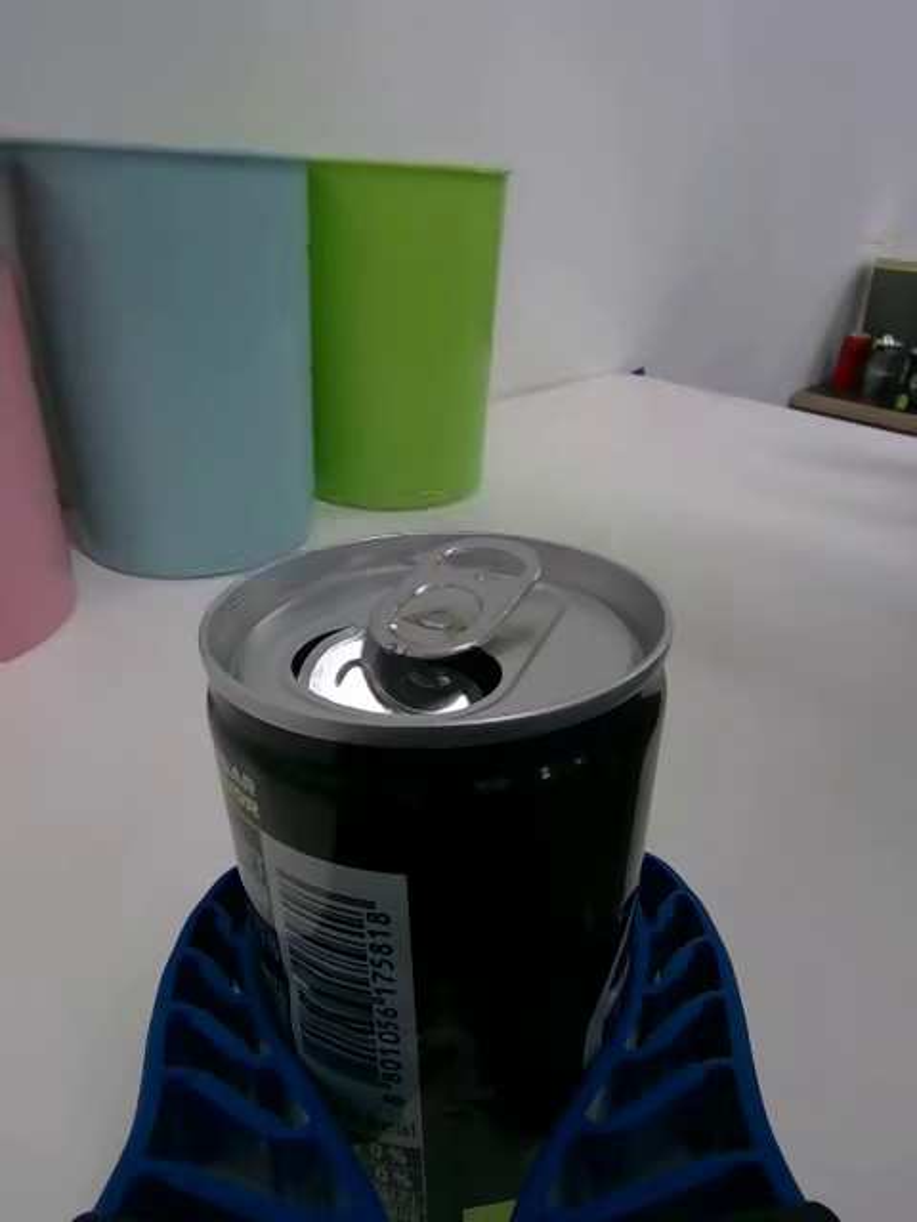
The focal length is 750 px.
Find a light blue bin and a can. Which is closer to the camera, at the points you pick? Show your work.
Light blue bin: at (172, 333), depth ≈ 37.7 cm
Can: at (854, 350), depth ≈ 149.4 cm
Comparison: 37.7 < 149.4
Closer to the camera: light blue bin
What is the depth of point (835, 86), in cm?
112.3
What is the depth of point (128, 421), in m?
0.397
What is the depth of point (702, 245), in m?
1.026
